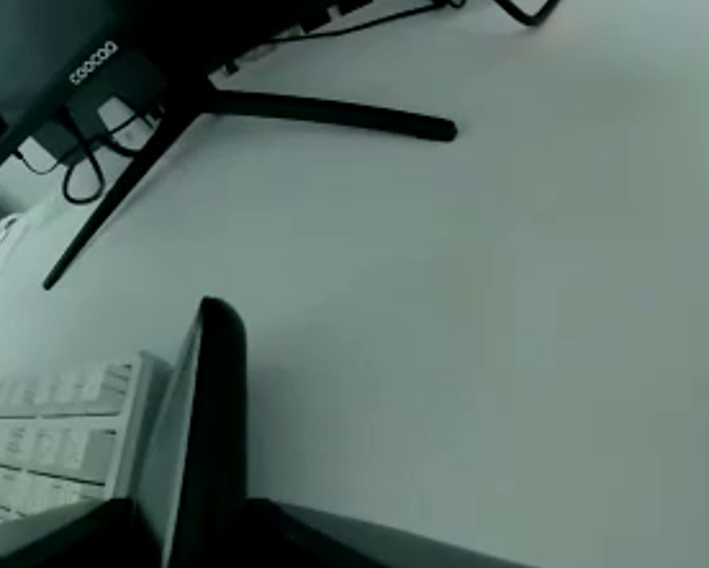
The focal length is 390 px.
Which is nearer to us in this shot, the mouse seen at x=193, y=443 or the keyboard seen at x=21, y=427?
mouse
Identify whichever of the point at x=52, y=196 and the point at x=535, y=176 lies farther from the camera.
point at x=52, y=196
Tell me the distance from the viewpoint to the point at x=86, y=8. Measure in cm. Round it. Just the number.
16
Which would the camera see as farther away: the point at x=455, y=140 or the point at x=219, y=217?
point at x=219, y=217
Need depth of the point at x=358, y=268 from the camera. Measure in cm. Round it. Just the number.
16
